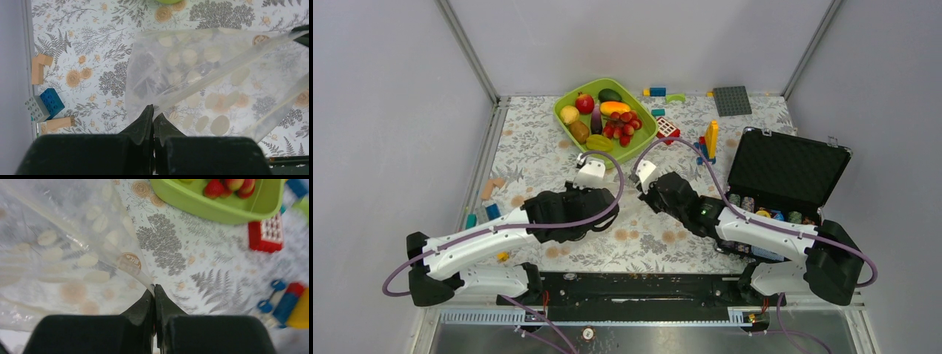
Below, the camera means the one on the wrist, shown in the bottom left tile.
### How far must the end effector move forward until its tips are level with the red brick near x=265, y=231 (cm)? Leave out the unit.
20

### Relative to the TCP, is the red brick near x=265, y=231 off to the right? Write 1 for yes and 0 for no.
1

